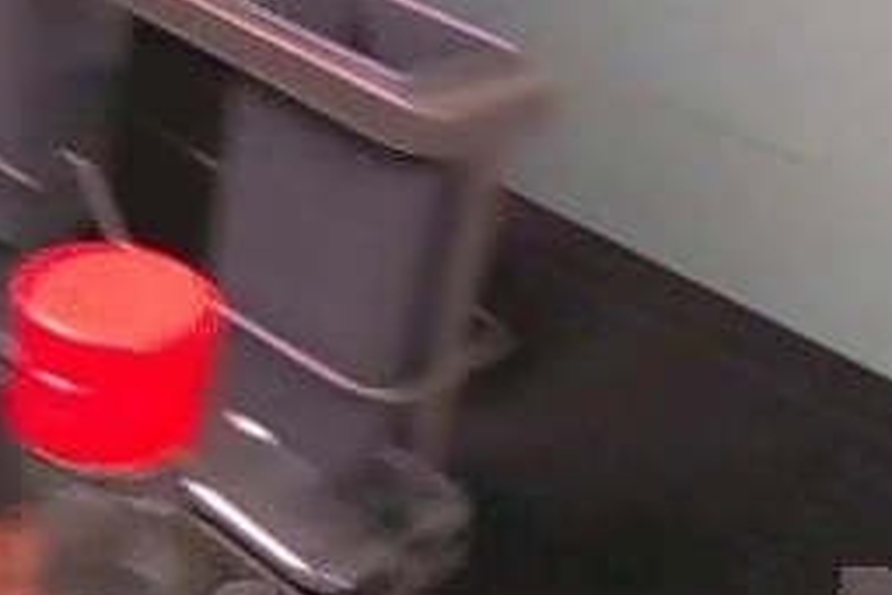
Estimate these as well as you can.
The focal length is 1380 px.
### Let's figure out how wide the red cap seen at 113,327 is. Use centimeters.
2.9 centimeters

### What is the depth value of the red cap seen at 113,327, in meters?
0.198 meters

